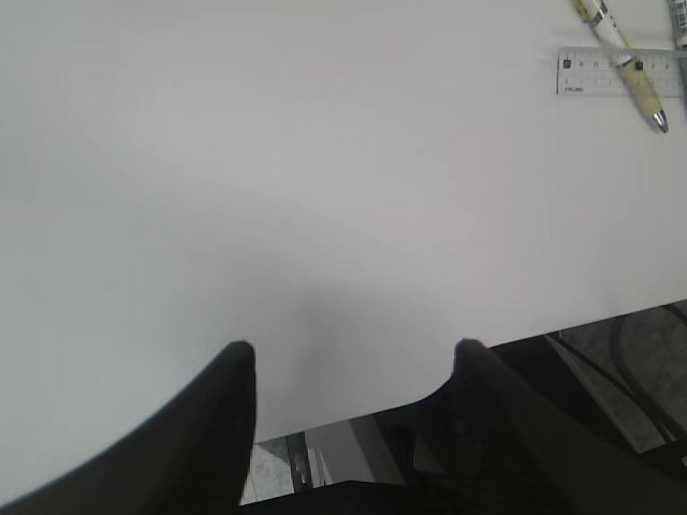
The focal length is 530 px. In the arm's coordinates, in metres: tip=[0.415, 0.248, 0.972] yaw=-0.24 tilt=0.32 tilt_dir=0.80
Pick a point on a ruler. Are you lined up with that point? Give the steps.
Ruler: pixel (587, 74)
Going straight down, the gripper lands at: (293, 260)
Error right in the image ≈ 0.191 m
Error up in the image ≈ 0.121 m
Image right, in the arm's axes = (cos(yaw), sin(yaw)) = (cos(-0.24), sin(-0.24)) = (0.971, -0.238)
Image up, in the arm's axes = (-sin(yaw), cos(yaw)) = (0.238, 0.971)
Move = error right × image right + error up × image up = 0.191 × (0.971, -0.238) + 0.121 × (0.238, 0.971) = (0.214, 0.072) m
Goal = tip + move = (0.415, 0.248) + (0.214, 0.072) = (0.629, 0.320) m
Length of the move = √(0.214² + 0.072²) = 0.226 m
Lined up (within 0.02 m)? 0.226 ≥ 0.02, so no
